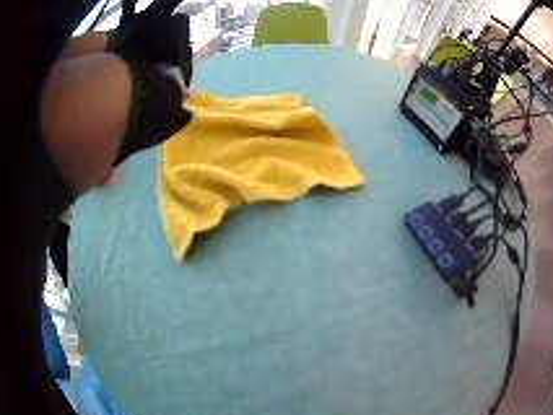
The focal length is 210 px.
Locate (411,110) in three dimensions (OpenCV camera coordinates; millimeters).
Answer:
(222, -182, 298)

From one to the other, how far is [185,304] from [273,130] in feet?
0.739

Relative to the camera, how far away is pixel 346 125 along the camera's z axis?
30.0 cm

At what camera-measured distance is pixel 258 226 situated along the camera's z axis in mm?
223

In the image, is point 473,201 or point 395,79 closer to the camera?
point 473,201

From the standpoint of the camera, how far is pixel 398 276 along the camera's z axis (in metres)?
0.176

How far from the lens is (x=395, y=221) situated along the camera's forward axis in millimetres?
209

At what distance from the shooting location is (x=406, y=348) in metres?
0.137

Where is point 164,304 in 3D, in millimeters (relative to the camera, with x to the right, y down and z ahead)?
(-121, 91, 188)

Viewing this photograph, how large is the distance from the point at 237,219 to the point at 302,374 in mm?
163

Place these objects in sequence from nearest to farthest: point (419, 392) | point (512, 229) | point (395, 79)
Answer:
point (419, 392) < point (512, 229) < point (395, 79)

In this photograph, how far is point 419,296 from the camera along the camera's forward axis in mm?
159

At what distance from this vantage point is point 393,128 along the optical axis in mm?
297

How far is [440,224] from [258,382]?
0.768ft

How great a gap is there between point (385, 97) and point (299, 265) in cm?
36.9

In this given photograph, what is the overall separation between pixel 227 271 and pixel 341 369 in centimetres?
13.8

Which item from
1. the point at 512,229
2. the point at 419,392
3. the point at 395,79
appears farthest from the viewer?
the point at 395,79

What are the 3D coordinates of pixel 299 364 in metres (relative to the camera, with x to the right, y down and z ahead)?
(0.011, 0.131, 0.147)

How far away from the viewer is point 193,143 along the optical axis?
10.80 inches

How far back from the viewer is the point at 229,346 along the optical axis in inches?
6.41

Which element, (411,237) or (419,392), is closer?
(419,392)

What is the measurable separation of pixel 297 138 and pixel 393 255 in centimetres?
18.4

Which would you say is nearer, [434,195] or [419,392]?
[419,392]
